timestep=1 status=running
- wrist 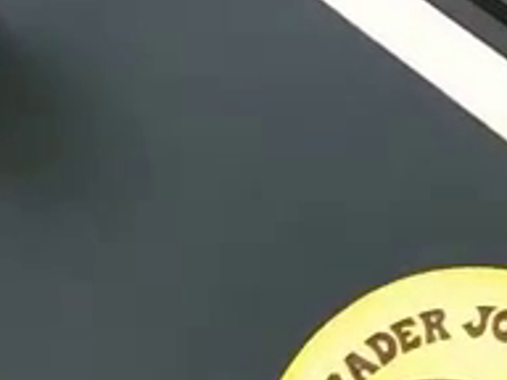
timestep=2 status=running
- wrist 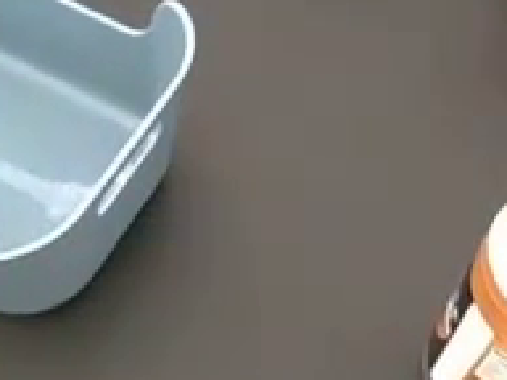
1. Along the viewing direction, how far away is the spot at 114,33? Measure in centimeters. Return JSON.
{"result_cm": 41}
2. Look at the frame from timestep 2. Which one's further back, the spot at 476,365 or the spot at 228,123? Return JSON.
{"result": "spot at 228,123"}
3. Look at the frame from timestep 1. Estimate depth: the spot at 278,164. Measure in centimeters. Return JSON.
{"result_cm": 24}
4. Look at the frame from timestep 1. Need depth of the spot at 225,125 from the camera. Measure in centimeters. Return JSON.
{"result_cm": 26}
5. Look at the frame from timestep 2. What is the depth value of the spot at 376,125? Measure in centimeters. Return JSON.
{"result_cm": 45}
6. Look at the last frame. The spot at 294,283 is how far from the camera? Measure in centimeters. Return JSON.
{"result_cm": 39}
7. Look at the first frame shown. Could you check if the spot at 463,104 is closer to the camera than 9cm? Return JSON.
{"result": false}
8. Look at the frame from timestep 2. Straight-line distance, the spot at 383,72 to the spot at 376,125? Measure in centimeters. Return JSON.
{"result_cm": 4}
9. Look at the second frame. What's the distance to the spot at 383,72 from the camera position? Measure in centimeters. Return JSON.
{"result_cm": 47}
